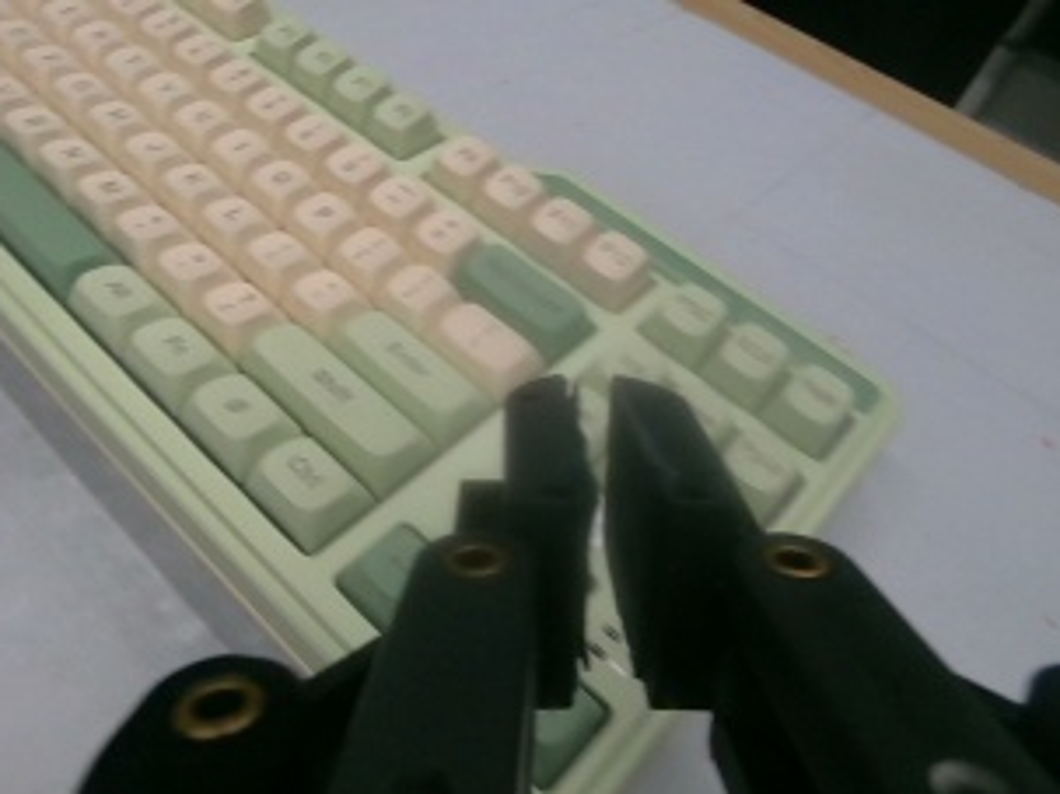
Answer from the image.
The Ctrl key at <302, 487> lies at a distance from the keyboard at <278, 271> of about 6.6 centimeters.
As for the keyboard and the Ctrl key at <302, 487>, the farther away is the keyboard.
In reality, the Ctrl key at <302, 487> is 2.2 centimeters wide.
